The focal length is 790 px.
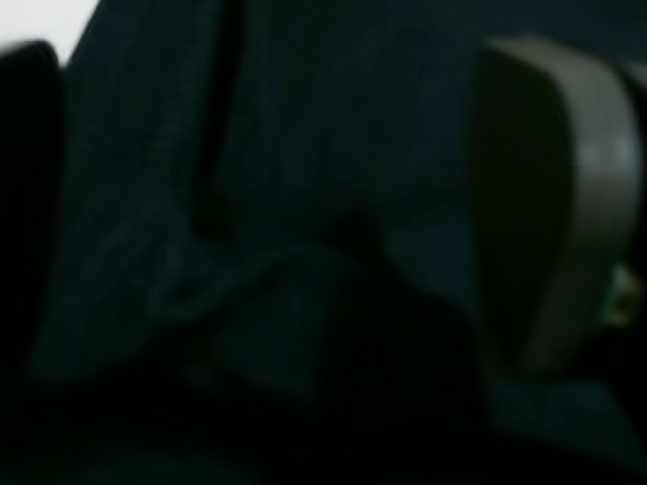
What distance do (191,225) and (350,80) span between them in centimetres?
4.3

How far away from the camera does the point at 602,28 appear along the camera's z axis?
173 millimetres

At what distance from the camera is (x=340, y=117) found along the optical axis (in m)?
0.158

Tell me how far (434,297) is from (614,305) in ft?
0.264

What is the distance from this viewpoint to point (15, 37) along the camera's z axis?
156 millimetres

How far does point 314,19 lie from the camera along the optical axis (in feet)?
0.511

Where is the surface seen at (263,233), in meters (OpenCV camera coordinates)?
(-0.012, -0.002, 0.155)

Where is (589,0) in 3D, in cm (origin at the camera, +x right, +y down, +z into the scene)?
(5.8, -5.3, 17.1)

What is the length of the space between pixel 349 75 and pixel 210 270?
0.048m

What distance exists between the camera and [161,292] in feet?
0.494

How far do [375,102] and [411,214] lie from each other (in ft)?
0.077

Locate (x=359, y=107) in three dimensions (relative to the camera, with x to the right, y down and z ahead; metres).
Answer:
(0.007, -0.028, 0.158)

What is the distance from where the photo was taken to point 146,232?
15.0cm

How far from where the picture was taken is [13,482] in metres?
0.153

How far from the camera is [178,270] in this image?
0.497 feet

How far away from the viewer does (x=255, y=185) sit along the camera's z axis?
155 mm
